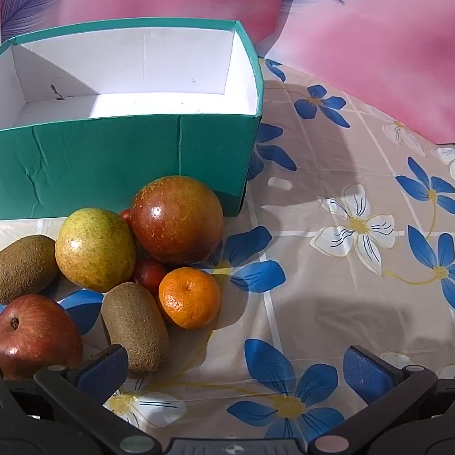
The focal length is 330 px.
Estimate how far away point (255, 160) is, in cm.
33.2
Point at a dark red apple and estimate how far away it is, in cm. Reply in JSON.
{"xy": [34, 334], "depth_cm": 16.8}
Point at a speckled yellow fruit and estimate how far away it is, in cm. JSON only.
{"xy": [96, 252], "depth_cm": 20.8}
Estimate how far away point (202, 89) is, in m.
0.38
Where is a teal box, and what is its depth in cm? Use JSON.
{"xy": [76, 80], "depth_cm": 33.9}
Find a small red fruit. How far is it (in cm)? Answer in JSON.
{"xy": [150, 272], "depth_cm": 23.7}
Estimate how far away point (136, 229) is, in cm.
22.5
